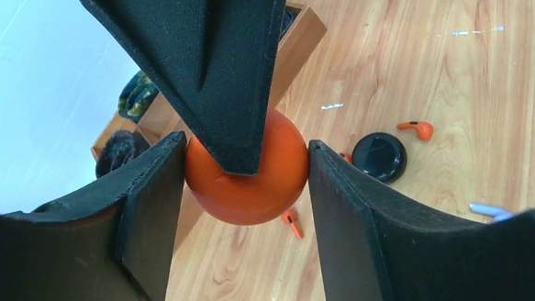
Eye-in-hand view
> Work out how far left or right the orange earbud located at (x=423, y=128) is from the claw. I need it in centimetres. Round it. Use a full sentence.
To line the gripper up with the orange earbud located at (x=423, y=128), it needs to move 15 cm right.
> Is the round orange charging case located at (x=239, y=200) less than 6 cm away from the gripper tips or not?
Yes.
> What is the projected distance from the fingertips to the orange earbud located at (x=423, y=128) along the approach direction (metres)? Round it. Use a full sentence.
The remaining forward travel before the fingers are even with the orange earbud located at (x=423, y=128) is 0.10 m.
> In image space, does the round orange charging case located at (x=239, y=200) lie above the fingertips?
No.
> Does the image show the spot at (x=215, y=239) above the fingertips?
No.
